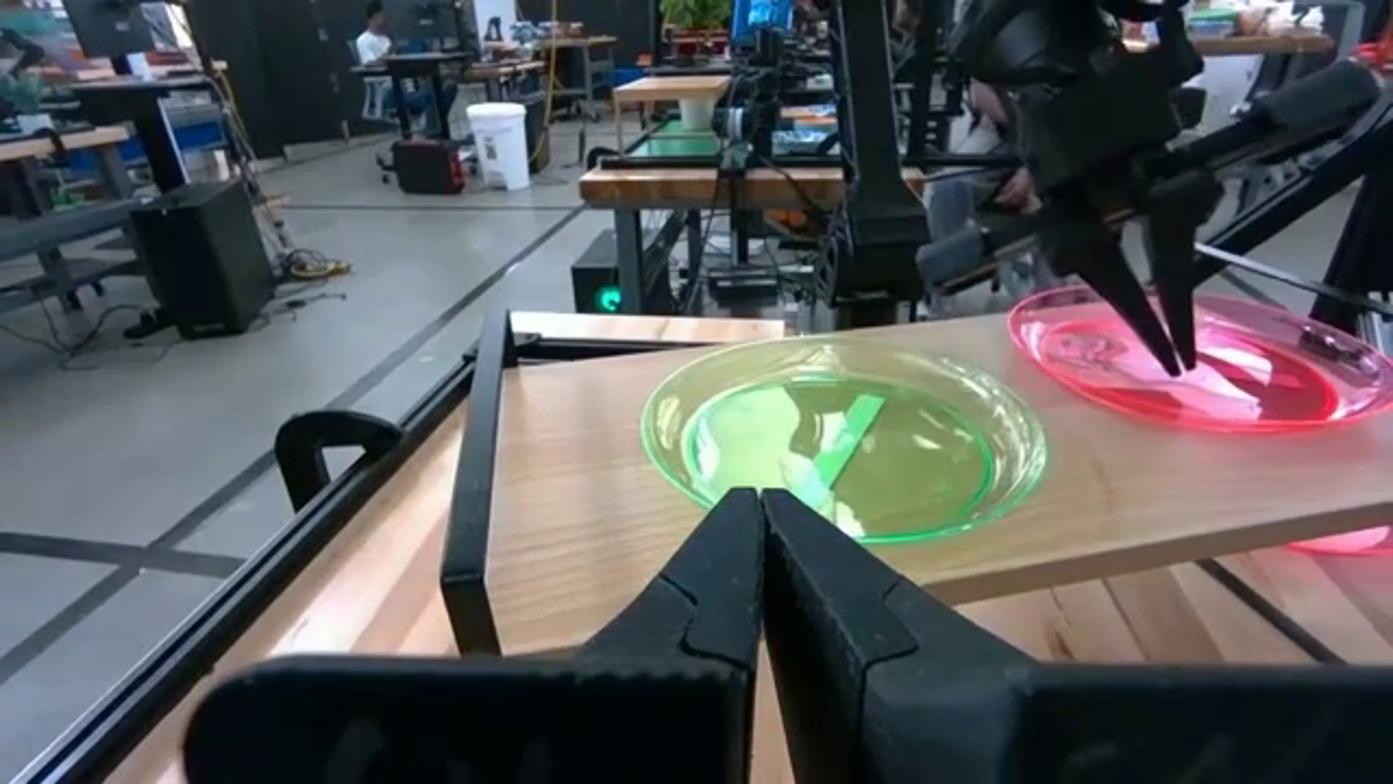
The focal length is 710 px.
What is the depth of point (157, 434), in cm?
235.8
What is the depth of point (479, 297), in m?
3.395
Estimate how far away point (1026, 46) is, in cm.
32.1
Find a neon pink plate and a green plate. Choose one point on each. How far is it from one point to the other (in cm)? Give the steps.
Neon pink plate: at (1289, 377), depth ≈ 32.2 cm
Green plate: at (858, 423), depth ≈ 30.8 cm
Gap across the image ≈ 20.4 cm
Depth gap = 32.2 − 30.8 = 1.4 cm
Straight-line distance = √(gap across the image² + depth gap²) = √(20.4² + 1.4²) = 20.4 cm
